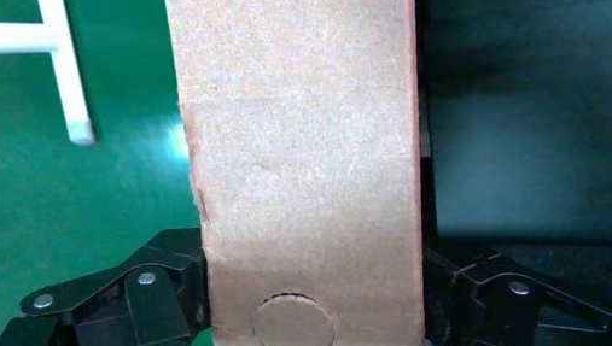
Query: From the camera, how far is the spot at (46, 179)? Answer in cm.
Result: 128.5
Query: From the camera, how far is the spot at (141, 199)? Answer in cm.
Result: 122.3
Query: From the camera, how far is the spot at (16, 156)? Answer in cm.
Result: 128.9
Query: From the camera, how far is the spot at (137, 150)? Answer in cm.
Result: 118.3
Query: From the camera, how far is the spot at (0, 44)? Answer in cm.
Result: 98.8
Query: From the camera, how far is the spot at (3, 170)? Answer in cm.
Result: 131.7
